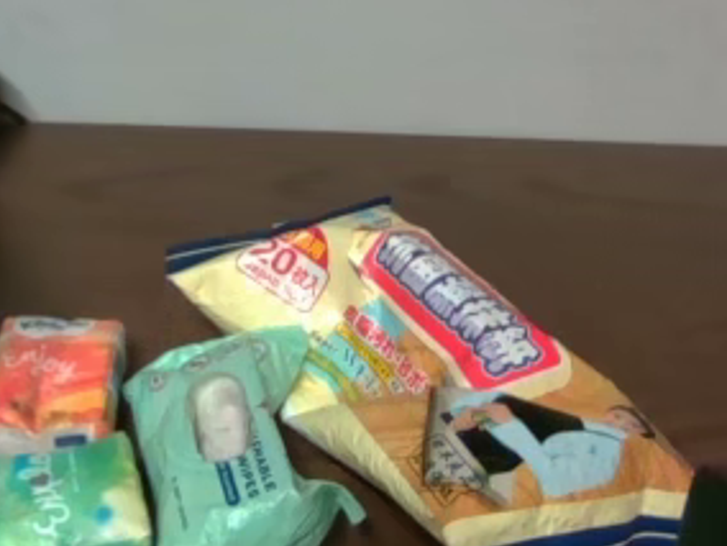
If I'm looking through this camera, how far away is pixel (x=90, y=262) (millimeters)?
It's 439 millimeters away.
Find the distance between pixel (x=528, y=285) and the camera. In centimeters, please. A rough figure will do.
It's roughly 46 centimeters from the lens.
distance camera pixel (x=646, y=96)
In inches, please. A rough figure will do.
It's about 24 inches away.
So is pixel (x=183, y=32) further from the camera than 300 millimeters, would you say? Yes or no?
yes
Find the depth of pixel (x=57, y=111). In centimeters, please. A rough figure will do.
Close to 59 centimeters.
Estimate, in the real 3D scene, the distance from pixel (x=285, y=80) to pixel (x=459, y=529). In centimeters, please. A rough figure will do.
Roughly 41 centimeters.
